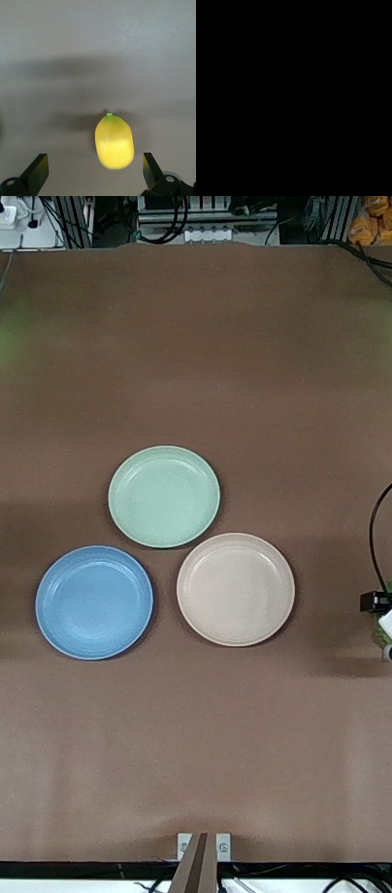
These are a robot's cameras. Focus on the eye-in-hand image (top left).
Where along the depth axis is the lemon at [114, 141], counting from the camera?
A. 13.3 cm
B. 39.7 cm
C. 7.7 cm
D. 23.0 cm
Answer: D
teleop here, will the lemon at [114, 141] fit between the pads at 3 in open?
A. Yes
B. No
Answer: A
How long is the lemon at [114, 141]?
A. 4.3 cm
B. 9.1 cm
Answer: B
